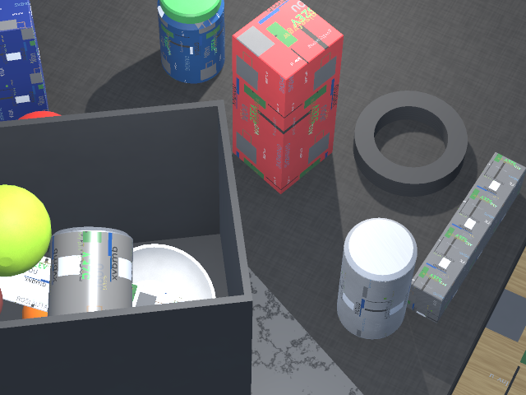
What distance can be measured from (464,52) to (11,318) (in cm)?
56.5

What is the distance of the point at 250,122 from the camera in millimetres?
1441

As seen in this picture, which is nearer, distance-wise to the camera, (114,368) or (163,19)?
(114,368)

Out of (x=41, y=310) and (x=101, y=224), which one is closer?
(x=41, y=310)

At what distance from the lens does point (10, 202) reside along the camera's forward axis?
1217mm

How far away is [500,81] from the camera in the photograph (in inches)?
61.93

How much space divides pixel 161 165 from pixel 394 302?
0.25 metres

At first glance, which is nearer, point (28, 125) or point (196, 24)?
point (28, 125)

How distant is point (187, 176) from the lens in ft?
4.48

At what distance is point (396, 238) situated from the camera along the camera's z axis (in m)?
1.32

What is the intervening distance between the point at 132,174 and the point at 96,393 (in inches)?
8.08

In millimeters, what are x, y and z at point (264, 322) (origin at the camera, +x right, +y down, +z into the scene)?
(1, 120, 1413)

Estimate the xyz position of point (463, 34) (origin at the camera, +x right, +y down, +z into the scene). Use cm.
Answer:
(21.9, -17.8, 160.6)

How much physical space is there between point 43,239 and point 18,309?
0.20m

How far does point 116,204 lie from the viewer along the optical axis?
4.564 ft

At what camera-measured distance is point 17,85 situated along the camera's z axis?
1.46 metres

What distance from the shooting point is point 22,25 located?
1.39 meters
